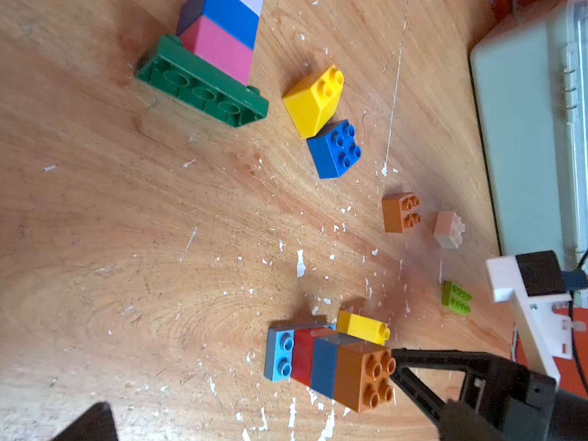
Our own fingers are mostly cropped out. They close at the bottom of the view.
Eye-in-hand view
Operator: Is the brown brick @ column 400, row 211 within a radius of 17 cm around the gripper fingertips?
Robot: no
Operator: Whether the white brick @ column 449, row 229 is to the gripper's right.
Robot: yes
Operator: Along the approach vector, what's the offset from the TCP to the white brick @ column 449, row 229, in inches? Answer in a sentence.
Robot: The along-axis distance from the fingertips to the white brick @ column 449, row 229 works out to 11.3 in.
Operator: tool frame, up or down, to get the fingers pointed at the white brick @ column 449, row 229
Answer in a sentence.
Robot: For pointing at the white brick @ column 449, row 229, the required vertical shift in the gripper frame is down.
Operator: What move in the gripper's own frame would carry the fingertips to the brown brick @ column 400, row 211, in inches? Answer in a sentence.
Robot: In the tool frame, the offset from the fingertips to the brown brick @ column 400, row 211 is 4.7 in to the right, 1.5 in down and 8.8 in forward.
